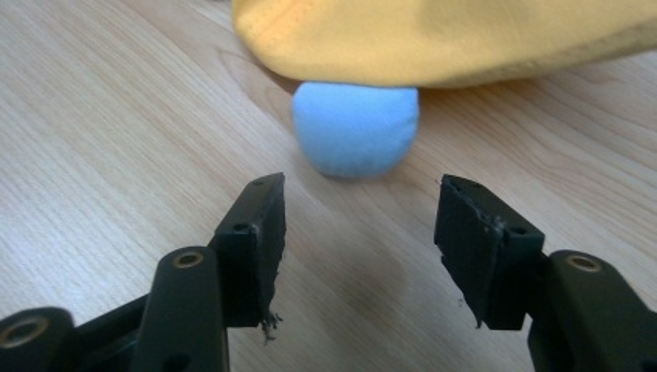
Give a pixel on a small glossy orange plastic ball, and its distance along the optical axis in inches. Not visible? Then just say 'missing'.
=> missing
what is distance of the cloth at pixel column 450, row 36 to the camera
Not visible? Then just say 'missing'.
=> 4 in
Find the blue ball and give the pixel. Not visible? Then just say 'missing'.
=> column 357, row 129
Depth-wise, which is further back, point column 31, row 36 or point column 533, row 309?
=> Point column 31, row 36
